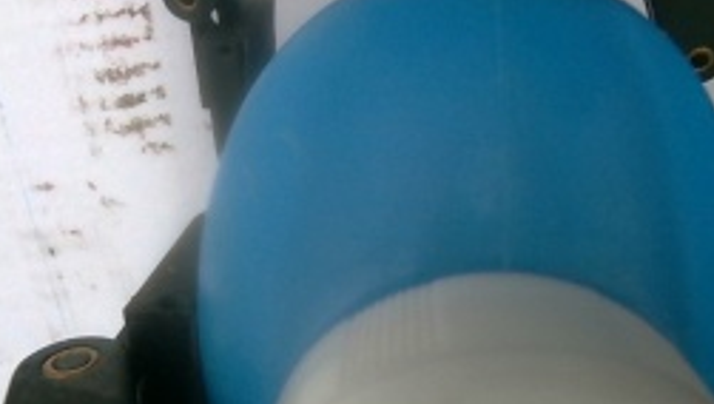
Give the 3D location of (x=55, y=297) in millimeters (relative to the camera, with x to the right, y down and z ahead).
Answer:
(-147, 47, 300)

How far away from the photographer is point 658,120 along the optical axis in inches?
2.98

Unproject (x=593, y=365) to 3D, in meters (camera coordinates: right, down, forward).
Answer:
(0.021, 0.014, 0.054)

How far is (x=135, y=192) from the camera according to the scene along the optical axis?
276 mm

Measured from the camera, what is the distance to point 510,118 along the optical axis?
75 mm

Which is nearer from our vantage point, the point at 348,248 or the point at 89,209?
the point at 348,248

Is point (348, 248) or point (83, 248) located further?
point (83, 248)

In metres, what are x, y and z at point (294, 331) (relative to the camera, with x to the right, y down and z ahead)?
(-0.008, 0.016, 0.078)

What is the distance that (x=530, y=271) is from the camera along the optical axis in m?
0.071

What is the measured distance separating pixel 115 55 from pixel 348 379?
0.774ft

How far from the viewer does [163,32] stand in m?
0.251

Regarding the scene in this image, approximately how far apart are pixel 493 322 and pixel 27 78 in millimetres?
264

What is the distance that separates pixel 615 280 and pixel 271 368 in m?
0.044

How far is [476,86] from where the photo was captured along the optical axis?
0.076 meters

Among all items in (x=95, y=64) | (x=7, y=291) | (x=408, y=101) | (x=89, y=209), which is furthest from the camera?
(x=7, y=291)

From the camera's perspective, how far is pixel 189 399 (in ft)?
0.296

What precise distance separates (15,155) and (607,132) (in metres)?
0.273

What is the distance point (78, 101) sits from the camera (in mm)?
265

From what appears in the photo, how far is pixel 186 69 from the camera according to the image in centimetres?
25.5

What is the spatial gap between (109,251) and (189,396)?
0.218 metres

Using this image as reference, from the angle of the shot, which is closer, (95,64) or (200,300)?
(200,300)

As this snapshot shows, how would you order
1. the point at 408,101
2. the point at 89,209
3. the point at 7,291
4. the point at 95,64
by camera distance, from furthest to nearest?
the point at 7,291, the point at 89,209, the point at 95,64, the point at 408,101
